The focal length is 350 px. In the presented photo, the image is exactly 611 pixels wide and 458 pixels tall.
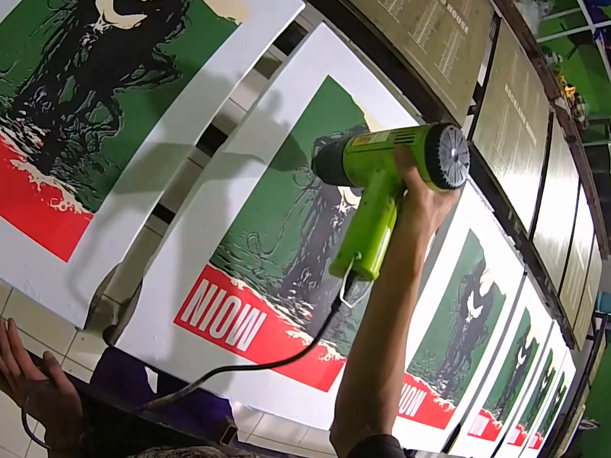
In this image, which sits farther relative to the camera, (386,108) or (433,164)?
(386,108)

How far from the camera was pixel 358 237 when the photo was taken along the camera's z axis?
338 mm

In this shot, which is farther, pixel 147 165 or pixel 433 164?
pixel 147 165

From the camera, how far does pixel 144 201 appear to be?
426mm

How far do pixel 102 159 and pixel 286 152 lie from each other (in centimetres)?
27.7

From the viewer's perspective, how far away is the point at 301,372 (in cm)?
57.7

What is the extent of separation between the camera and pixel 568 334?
1553mm

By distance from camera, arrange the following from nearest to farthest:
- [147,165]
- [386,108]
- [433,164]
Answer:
1. [433,164]
2. [147,165]
3. [386,108]

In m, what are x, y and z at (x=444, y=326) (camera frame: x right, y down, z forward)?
(0.338, 0.231, 0.770)

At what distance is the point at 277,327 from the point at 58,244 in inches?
13.93

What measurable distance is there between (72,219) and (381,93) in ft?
1.88

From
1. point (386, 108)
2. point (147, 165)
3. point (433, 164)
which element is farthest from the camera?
point (386, 108)

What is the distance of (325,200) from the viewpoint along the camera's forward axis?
1.878 feet

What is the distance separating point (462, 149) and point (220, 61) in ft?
1.18

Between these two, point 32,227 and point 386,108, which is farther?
point 386,108

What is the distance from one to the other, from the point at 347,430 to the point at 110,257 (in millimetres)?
379

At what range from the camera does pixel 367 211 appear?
1.164 ft

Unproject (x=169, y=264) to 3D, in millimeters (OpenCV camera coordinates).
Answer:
(-187, 49, 456)

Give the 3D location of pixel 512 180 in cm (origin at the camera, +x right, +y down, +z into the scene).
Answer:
(63.5, -15.0, 92.4)

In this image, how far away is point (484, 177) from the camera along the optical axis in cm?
90.8

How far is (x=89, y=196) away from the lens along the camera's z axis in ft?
1.28

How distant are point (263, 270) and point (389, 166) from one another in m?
0.26

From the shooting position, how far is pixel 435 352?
75.9 centimetres
